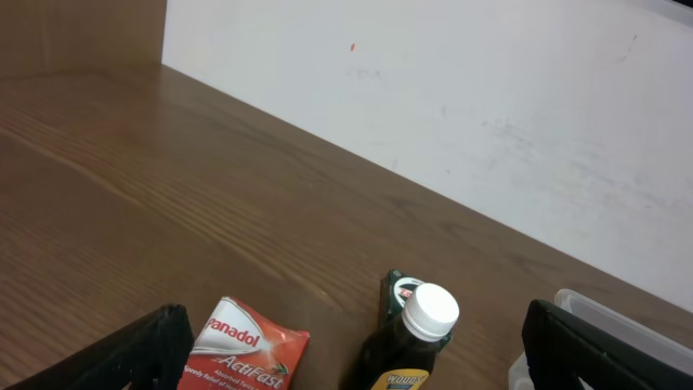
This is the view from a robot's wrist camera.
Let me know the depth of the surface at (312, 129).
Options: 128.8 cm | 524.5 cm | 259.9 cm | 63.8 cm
63.8 cm
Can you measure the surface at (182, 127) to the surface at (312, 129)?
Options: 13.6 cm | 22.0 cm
22.0 cm
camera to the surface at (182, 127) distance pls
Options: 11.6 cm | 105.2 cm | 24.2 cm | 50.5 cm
50.5 cm
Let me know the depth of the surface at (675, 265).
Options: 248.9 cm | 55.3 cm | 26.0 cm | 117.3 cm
55.3 cm
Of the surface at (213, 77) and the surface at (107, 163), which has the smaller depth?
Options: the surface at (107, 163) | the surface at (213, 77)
the surface at (107, 163)
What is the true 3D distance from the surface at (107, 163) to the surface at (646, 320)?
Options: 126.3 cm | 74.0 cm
74.0 cm
